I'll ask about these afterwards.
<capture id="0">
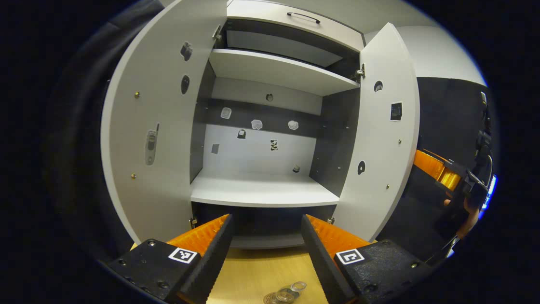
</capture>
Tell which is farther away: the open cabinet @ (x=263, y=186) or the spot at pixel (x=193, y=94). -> the open cabinet @ (x=263, y=186)
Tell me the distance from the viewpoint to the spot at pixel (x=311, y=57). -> 0.541 m
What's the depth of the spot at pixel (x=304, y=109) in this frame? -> 0.636 m
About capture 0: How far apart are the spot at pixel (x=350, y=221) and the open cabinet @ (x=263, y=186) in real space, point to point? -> 0.294 m
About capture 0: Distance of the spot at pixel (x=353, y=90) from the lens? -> 0.440 m
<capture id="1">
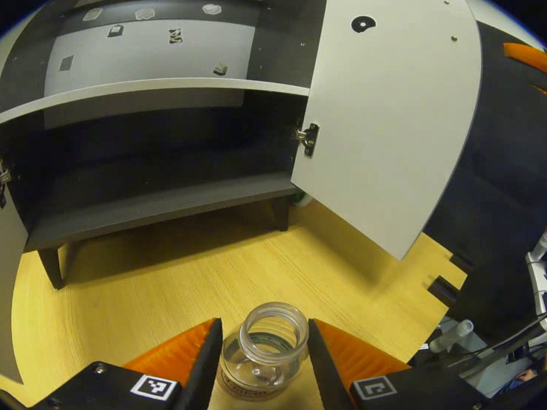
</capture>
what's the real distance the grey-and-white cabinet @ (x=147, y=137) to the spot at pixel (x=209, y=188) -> 0.245 m
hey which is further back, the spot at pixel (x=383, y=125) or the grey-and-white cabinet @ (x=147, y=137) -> the grey-and-white cabinet @ (x=147, y=137)
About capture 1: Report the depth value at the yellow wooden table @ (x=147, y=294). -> 0.289 m
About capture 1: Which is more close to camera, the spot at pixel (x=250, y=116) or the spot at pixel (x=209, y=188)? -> the spot at pixel (x=209, y=188)
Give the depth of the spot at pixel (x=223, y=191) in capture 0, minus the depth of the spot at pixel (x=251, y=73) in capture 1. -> -0.080 m
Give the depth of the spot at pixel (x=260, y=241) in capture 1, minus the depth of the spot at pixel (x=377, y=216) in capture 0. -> 0.166 m
